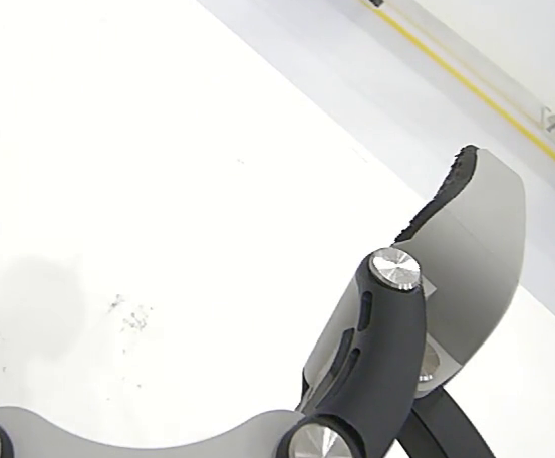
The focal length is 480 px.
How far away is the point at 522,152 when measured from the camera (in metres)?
2.549

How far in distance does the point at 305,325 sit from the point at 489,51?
2787mm

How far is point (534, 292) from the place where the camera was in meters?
2.005

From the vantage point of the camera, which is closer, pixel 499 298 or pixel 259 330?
pixel 499 298

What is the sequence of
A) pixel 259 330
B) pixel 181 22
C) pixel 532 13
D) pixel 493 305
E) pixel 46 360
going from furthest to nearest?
pixel 532 13
pixel 181 22
pixel 259 330
pixel 46 360
pixel 493 305

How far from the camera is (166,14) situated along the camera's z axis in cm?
43.9

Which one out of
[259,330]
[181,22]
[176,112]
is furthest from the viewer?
[181,22]

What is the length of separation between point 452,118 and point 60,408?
2359 mm

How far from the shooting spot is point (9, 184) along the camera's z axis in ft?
0.873

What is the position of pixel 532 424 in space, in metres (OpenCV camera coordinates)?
(0.181, 0.144, 0.427)

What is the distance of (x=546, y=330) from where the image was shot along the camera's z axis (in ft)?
1.647

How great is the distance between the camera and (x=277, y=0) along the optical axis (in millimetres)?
2090

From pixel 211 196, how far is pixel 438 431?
0.276 m

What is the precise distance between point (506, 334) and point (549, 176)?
7.815 ft

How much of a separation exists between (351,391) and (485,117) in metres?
2.700

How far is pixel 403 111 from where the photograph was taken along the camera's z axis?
2.158 metres

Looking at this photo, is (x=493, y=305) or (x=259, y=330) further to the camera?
(x=259, y=330)

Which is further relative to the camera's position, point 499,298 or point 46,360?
point 46,360

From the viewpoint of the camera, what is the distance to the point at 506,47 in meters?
2.668

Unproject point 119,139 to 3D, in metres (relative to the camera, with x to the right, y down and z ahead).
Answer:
(-0.119, -0.059, 0.331)

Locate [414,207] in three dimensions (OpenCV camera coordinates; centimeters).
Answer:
(11.9, -1.7, 49.1)

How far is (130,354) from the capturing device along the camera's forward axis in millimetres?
268

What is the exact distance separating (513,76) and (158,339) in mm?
2914
